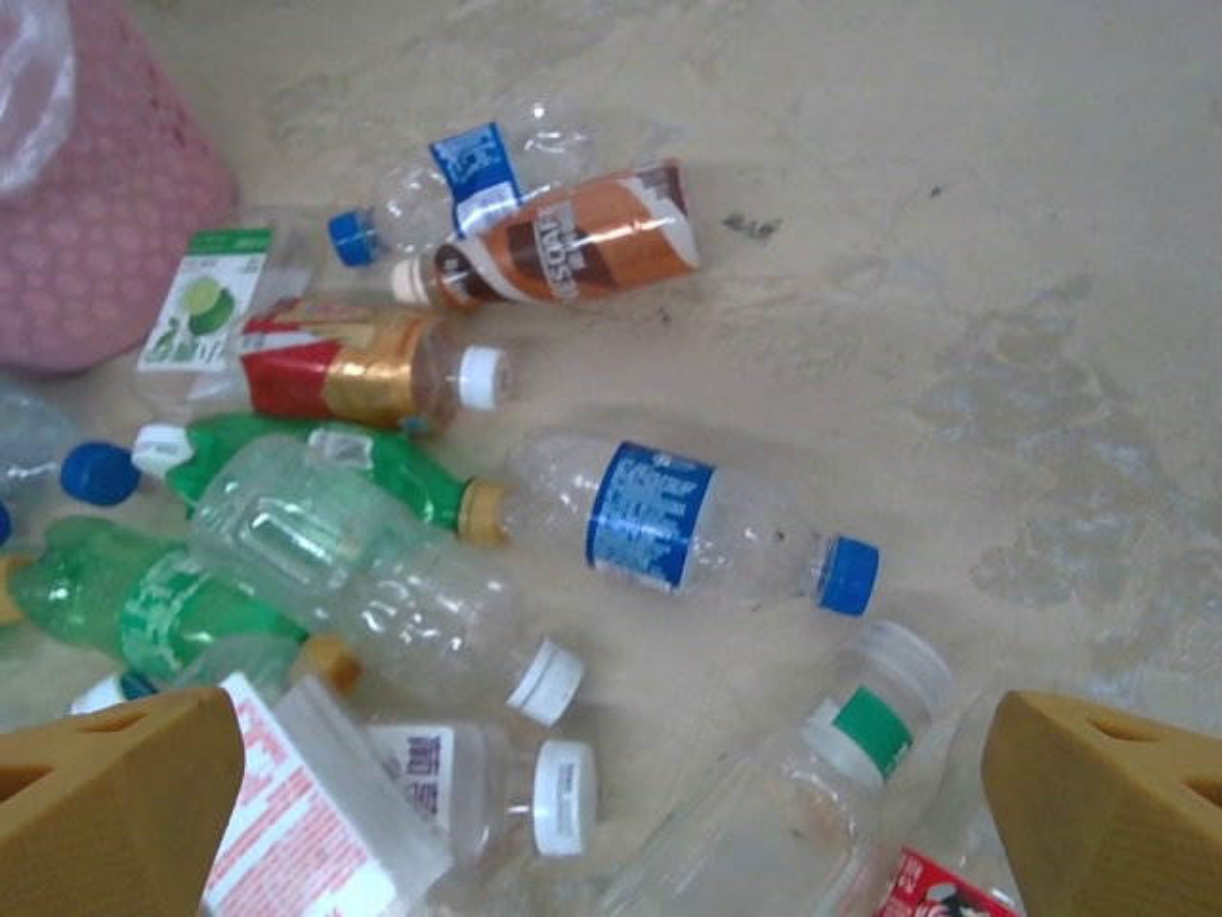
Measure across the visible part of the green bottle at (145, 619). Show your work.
Actual span: about 5.4 cm
Endpoints: (129, 665), (173, 541)
Span in the image = sqrt((173 - 129)^2 + (665 - 541)^2) = 132 px
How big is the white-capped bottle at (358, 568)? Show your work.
Actual span: about 16.5 cm
Endpoints: (214, 479), (570, 699)
Span in the image = sqrt((570 - 214)^2 + (699 - 479)^2) = 418 px
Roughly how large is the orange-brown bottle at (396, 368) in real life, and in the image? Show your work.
Actual span: about 12.7 cm
Endpoints: (240, 351), (506, 380)
Span in the image = sqrt((506 - 240)^2 + (380 - 351)^2) = 268 px
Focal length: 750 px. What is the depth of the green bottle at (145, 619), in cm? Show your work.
Depth = focal length * actual span / span in the image = 750 * 5.4 / 132 = 30.7 cm
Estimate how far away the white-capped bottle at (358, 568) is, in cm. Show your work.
Depth = focal length * actual span / span in the image = 750 * 16.5 / 418 = 29.6 cm
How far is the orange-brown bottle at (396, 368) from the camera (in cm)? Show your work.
Depth = focal length * actual span / span in the image = 750 * 12.7 / 268 = 35.5 cm
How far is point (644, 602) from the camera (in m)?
0.339
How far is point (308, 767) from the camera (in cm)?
24.4
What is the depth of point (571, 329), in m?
0.407
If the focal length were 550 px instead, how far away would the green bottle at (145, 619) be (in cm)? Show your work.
Depth = focal length * actual span / span in the image = 550 * 5.4 / 132 = 22.5 cm
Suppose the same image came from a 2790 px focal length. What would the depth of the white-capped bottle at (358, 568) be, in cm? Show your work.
Depth = focal length * actual span / span in the image = 2790 * 16.5 / 418 = 110.1 cm
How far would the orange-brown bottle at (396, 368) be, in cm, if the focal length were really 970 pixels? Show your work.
Depth = focal length * actual span / span in the image = 970 * 12.7 / 268 = 46.0 cm
